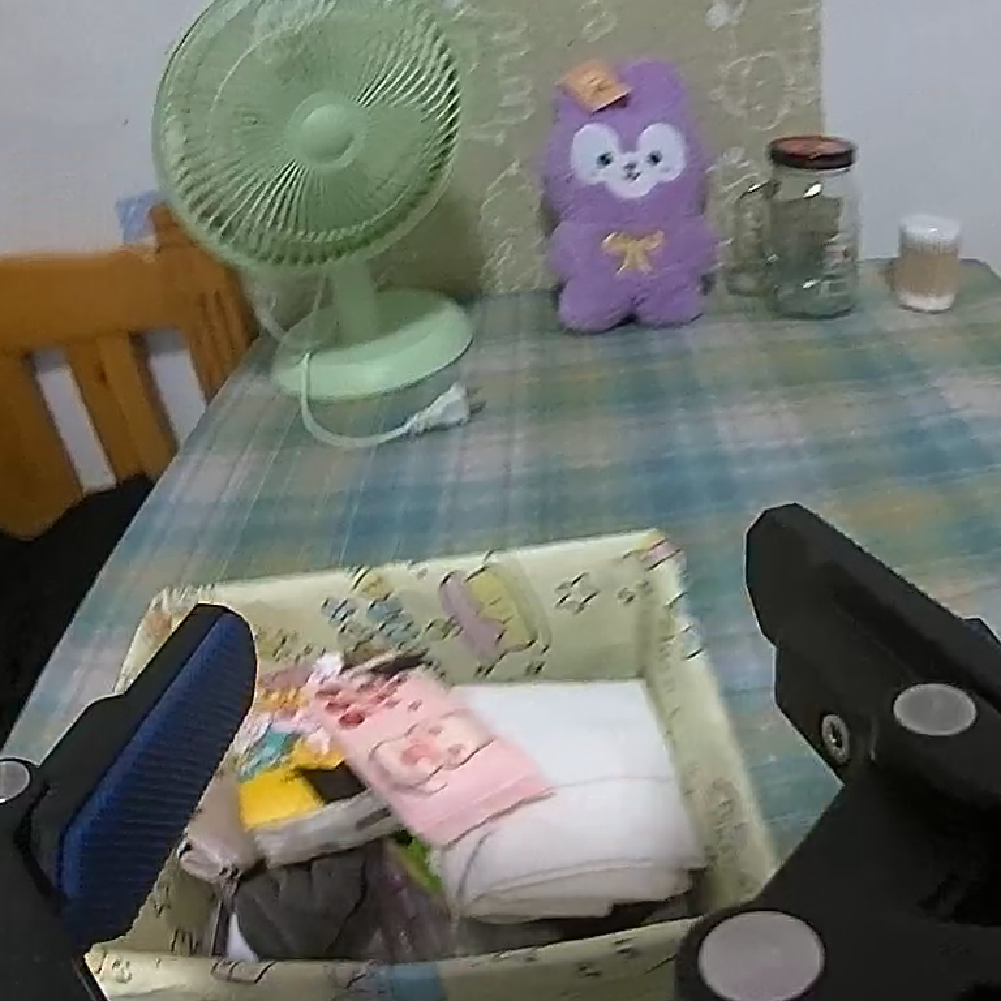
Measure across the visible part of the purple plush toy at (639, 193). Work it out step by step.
True size ~ 12.9 cm
Edges: (547, 202), (704, 188)
Size in the image = sqrt((704 - 547)**2 + (202 - 188)**2) = 158 px
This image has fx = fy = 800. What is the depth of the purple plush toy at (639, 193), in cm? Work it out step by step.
Depth = focal length * true size / size in the image = 800 * 12.9 / 158 = 65.3 cm
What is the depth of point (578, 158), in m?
0.63
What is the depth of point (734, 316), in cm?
66.3
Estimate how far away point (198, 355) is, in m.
0.73
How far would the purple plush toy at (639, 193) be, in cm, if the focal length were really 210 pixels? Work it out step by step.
Depth = focal length * true size / size in the image = 210 * 12.9 / 158 = 17.1 cm
